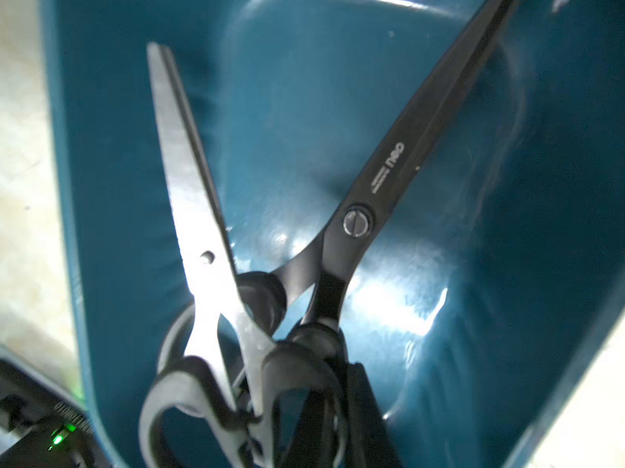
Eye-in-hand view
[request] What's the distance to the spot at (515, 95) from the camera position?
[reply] 9.9 cm
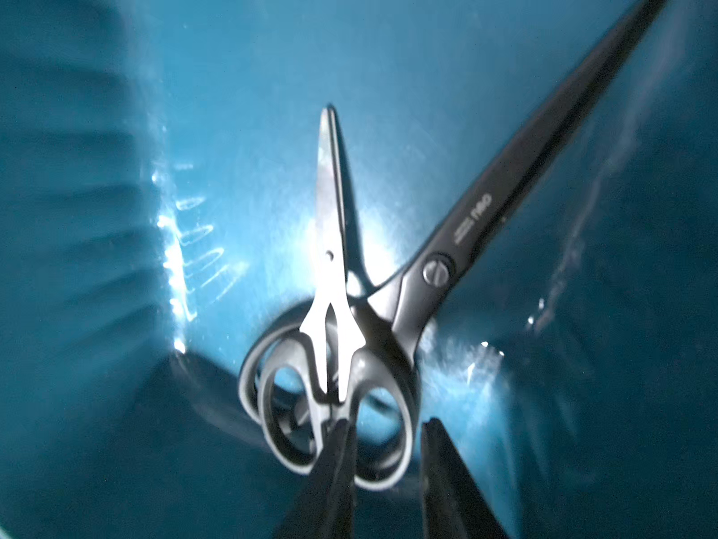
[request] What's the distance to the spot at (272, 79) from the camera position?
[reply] 8.6 cm
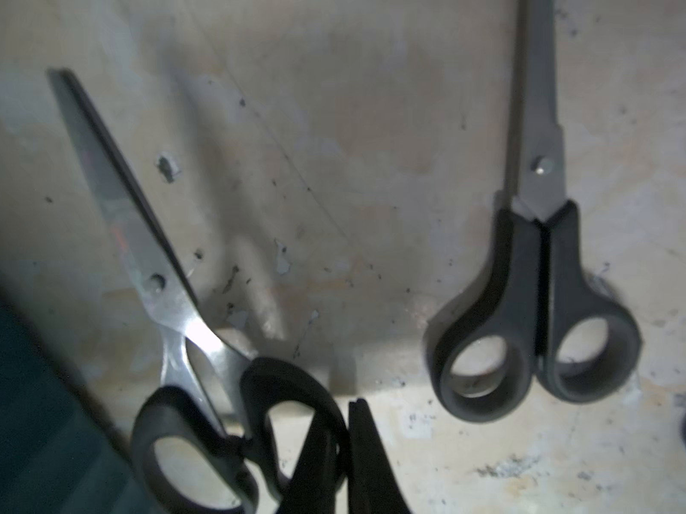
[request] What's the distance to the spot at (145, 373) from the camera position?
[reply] 9.4 cm
